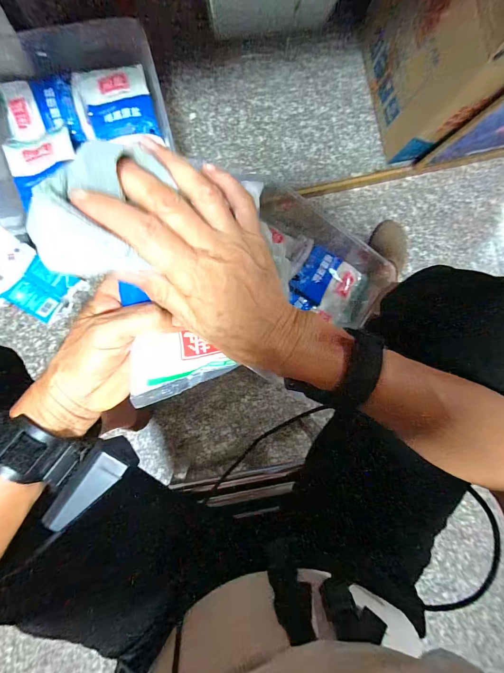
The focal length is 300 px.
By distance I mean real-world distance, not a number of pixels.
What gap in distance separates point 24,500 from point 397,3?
34.07 inches

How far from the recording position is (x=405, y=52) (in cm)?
54.0

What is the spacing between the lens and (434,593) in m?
0.719

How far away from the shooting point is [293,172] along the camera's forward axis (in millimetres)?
663

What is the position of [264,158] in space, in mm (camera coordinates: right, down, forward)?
(27, -382, 655)

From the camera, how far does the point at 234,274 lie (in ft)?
0.615

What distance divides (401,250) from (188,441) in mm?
615

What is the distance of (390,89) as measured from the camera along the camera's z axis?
0.601 meters

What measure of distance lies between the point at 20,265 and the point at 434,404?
0.672 metres

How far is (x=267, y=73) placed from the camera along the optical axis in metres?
0.645

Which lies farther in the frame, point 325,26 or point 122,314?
point 325,26

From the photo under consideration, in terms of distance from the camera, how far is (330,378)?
0.210 m

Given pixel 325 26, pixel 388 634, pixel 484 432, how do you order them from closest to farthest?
pixel 484 432 → pixel 388 634 → pixel 325 26

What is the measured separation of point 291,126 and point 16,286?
2.095 ft

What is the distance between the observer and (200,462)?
0.668 meters

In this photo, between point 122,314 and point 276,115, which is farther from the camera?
point 276,115

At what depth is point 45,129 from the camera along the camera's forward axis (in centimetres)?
53.7

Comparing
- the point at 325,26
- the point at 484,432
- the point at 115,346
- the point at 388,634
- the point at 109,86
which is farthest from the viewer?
the point at 325,26

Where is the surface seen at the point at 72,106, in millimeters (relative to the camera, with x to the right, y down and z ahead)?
(-318, -406, 540)

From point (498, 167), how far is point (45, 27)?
94.4cm

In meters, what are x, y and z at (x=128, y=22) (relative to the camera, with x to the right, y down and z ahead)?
(-0.232, -0.588, 0.572)

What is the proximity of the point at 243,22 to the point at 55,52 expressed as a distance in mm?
357
